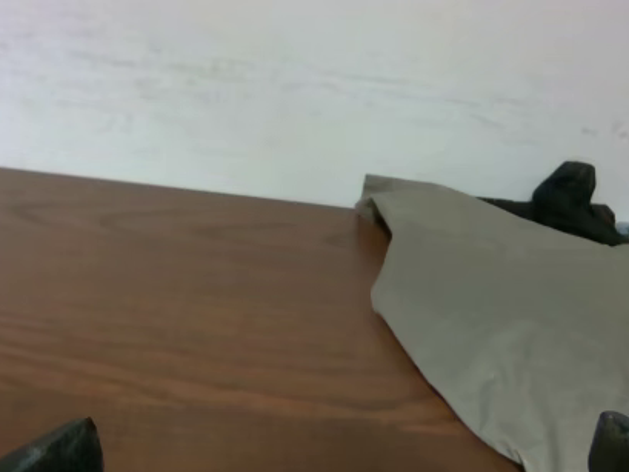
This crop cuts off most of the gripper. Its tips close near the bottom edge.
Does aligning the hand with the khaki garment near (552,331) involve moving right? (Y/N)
Y
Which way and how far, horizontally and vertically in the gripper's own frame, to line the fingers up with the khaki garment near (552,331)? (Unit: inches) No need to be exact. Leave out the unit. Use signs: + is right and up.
(6, -5)
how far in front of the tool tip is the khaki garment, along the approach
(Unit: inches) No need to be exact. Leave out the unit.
10
